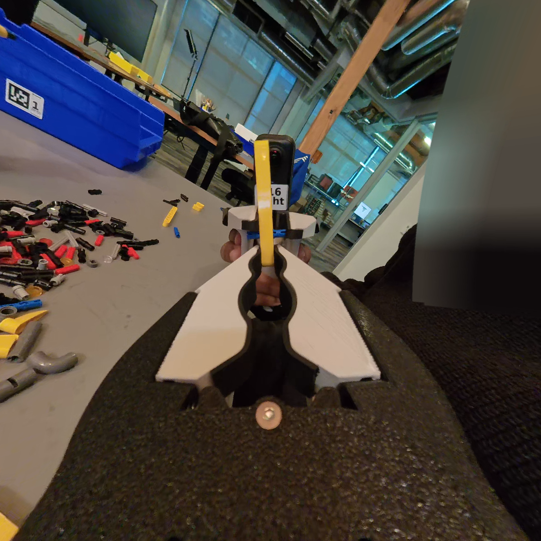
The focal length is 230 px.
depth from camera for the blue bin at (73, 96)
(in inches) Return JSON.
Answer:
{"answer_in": 12.9}
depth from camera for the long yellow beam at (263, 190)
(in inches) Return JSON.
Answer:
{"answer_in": 5.1}
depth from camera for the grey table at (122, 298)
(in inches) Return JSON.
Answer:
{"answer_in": 7.5}
